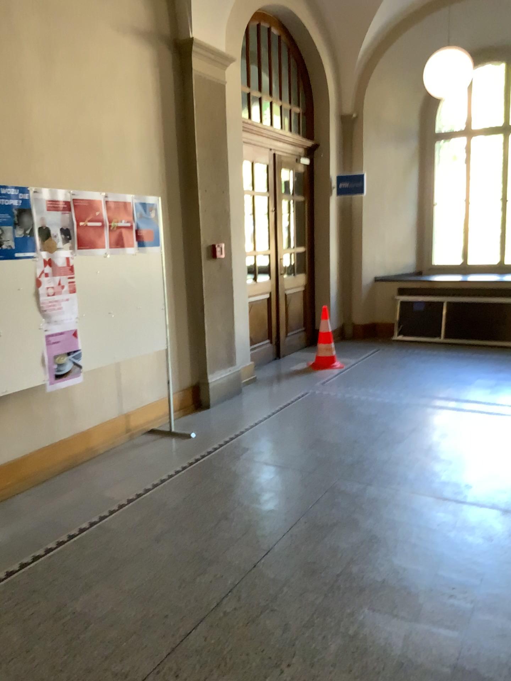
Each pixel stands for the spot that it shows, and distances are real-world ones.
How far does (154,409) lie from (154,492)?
1365 mm

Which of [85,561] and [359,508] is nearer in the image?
[85,561]

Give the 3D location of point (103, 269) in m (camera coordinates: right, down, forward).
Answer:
(-1.05, -0.45, 3.99)

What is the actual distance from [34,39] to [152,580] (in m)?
3.35

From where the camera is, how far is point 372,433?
182 inches

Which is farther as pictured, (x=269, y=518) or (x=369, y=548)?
(x=269, y=518)

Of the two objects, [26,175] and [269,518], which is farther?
[26,175]

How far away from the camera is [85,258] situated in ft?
12.5

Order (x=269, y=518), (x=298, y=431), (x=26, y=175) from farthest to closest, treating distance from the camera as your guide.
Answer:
(x=298, y=431) > (x=26, y=175) > (x=269, y=518)

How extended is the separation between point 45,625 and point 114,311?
220cm

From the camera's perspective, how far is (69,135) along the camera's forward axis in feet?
13.0

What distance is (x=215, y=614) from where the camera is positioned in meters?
2.45

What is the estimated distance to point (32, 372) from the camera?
3.51 meters

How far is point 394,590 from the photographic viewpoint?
2.58 m

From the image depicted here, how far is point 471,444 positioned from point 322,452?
115 cm

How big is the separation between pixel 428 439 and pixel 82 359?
269 centimetres

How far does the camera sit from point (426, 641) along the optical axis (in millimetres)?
2268

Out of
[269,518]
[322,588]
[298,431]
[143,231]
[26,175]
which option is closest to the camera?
[322,588]

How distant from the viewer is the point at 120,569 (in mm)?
2812

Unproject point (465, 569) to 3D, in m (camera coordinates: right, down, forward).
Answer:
(1.02, 1.14, 2.74)

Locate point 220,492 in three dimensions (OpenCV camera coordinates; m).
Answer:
(-0.21, 1.02, 3.66)

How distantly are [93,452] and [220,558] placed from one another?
180 centimetres

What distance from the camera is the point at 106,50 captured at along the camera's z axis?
13.9 feet
